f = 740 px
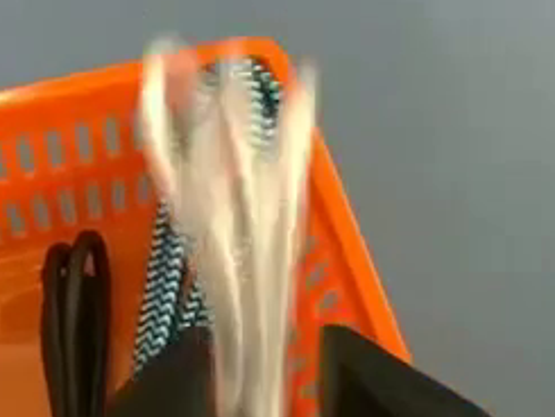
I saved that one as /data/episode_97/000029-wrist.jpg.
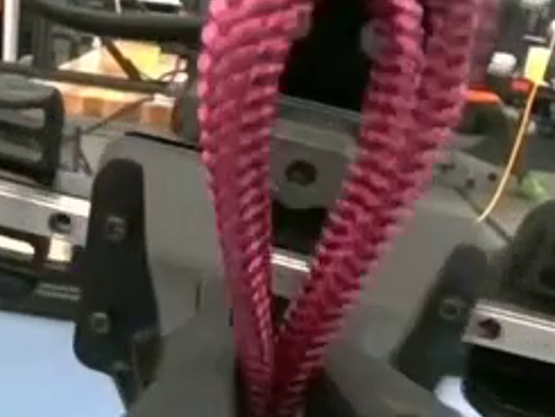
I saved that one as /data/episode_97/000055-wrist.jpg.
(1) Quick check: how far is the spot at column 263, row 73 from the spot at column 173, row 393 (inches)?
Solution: ~1.4 in.
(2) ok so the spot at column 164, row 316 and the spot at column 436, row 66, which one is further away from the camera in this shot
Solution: The spot at column 164, row 316.
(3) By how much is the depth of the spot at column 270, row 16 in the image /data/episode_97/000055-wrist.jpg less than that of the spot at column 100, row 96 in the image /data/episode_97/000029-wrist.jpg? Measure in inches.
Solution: 3.6 in.
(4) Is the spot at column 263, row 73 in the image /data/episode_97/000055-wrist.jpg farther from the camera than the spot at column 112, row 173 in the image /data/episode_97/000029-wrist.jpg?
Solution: No.
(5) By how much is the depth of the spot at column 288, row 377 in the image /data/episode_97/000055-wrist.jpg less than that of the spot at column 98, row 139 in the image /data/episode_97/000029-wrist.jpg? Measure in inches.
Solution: 2.9 in.
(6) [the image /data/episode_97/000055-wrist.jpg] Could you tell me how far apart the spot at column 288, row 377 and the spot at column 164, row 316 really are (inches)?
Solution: ~2.4 in.
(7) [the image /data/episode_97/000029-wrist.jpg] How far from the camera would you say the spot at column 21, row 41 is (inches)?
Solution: ~8.7 in.
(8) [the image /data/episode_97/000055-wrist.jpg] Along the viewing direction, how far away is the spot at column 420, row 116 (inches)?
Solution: ~2.9 in.
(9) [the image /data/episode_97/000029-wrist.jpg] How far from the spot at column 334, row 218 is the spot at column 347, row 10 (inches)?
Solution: ~4.8 in.
